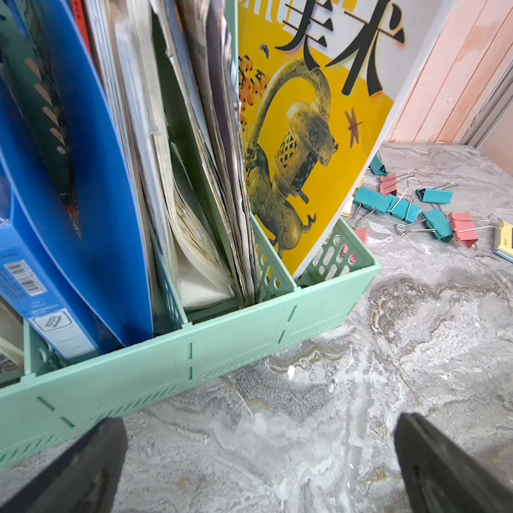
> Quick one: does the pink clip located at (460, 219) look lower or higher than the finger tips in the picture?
In the picture, the pink clip located at (460, 219) appears higher than the finger tips.
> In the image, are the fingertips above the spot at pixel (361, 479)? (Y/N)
Y.
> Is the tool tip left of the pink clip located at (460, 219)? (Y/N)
Y.
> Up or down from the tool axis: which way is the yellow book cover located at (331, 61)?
It's up in the gripper's frame.
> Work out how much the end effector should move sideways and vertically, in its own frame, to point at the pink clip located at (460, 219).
Move 28 cm to the right and 4 cm down.
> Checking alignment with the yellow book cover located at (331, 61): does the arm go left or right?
Right, no doubt.
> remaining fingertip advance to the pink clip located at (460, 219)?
Still 32 cm.
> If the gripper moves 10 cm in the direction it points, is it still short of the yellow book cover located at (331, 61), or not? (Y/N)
Y.
